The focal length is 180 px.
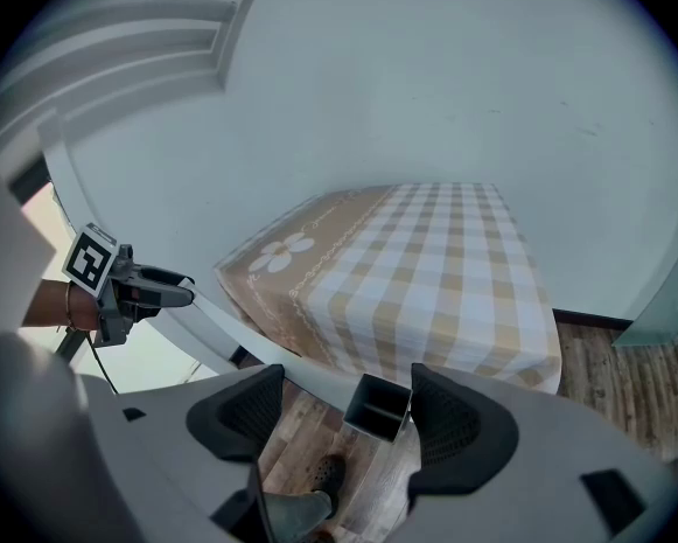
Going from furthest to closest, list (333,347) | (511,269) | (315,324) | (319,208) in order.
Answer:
(319,208) > (333,347) > (315,324) > (511,269)

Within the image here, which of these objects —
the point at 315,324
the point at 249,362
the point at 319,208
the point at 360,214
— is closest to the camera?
the point at 315,324

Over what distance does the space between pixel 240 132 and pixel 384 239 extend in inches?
48.15

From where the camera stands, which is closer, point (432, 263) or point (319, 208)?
point (432, 263)

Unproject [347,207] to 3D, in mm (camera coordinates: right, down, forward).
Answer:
(26, -215, 574)

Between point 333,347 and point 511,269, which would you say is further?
point 333,347

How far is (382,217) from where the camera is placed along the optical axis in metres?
0.436

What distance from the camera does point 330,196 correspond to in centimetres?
74.7

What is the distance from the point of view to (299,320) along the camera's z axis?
0.348 meters

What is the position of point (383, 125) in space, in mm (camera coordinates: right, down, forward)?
(165, -573, 570)

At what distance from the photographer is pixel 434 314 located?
19.0 cm

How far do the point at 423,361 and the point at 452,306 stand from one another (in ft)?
0.303

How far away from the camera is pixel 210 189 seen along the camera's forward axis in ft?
2.737

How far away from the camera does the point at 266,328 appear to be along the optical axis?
0.543 m

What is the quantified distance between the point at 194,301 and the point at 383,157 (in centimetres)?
77.8

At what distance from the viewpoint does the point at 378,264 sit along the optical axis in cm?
29.3

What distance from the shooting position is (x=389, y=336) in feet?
0.718

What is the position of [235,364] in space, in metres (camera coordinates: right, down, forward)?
(-0.719, 0.631, 1.031)

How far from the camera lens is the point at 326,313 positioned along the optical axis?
0.264m

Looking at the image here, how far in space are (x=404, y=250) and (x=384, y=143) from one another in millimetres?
573

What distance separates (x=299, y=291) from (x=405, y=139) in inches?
26.92

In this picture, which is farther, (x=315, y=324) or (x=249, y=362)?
(x=249, y=362)

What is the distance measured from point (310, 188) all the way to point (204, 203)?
0.600 metres
